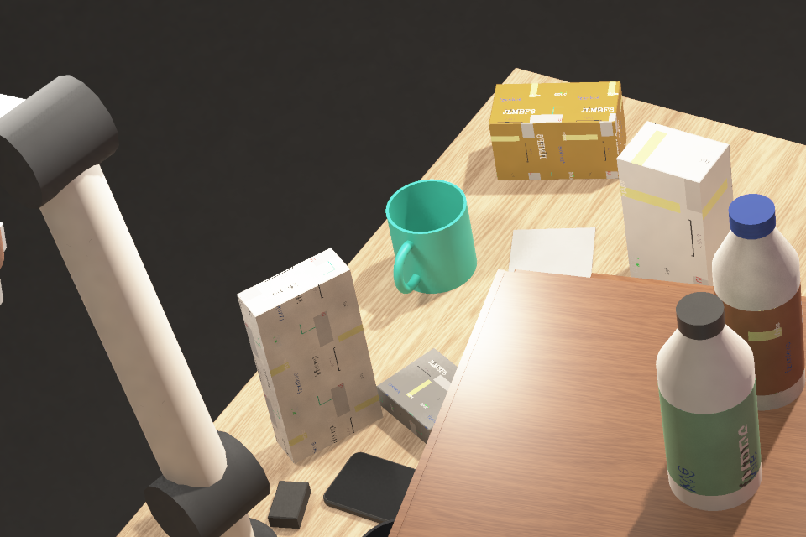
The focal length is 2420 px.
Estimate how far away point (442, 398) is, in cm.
234.8
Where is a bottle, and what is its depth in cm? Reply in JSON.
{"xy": [709, 408], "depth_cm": 152.6}
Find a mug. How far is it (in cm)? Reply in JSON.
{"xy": [431, 237], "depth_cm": 244.8}
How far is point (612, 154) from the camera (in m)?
2.57
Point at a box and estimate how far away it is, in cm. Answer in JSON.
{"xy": [311, 354], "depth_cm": 228.1}
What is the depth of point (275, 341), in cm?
224.7
